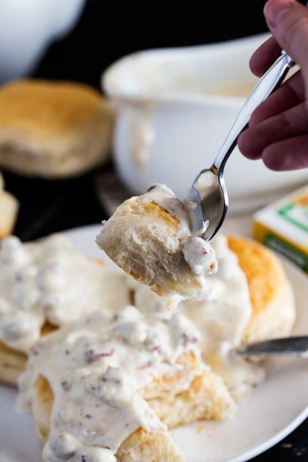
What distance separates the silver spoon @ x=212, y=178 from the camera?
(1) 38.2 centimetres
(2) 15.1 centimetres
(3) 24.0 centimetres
1
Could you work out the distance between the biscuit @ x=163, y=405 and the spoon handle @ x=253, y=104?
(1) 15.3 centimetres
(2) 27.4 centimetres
1
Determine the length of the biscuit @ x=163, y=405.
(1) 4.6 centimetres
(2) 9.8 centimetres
2
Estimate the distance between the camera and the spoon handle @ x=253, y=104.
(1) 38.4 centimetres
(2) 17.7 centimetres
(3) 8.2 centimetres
1
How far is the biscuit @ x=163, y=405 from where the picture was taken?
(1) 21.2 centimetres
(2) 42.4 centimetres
2
